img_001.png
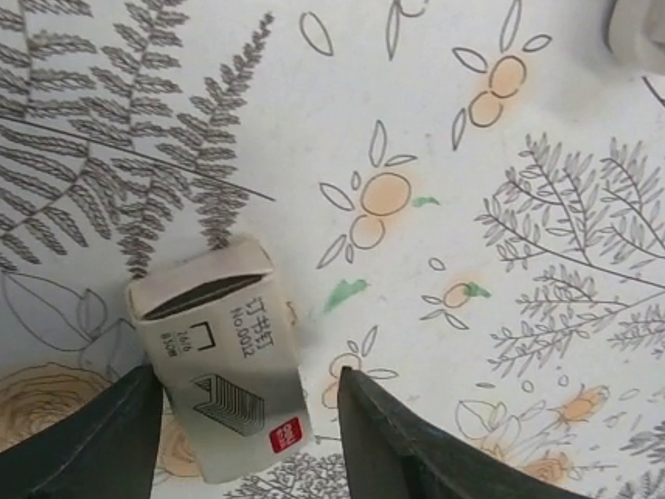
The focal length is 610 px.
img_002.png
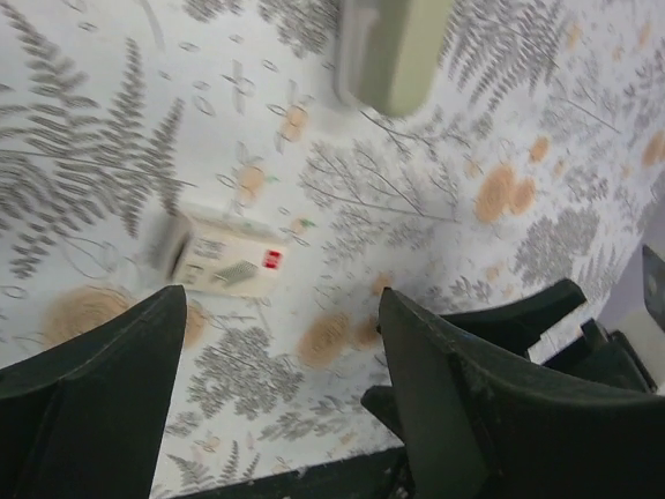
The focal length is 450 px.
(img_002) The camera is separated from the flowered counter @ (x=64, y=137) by 6.5 inches.
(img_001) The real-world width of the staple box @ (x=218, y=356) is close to 1.2 inches.
